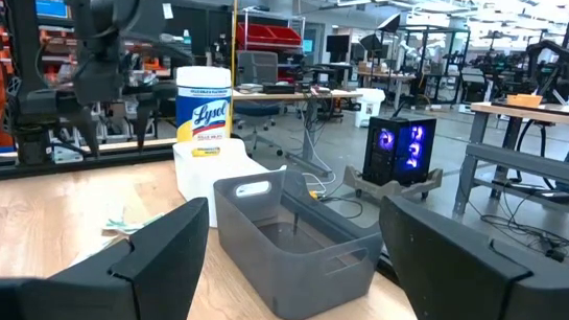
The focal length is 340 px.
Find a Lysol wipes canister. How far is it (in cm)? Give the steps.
Pixel: (204, 82)
Opposite edges: (204, 67), (204, 139)
Span in the image = 139 - 67 = 72 px
Real span ≈ 13.8 cm
Depth = focal length · real span / span in the image = 340 · 13.8 / 72 = 65.2 cm
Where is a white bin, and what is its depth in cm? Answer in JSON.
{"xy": [199, 170], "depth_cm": 54.6}
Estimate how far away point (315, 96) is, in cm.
276.9
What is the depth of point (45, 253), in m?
0.407
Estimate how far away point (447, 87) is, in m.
4.865
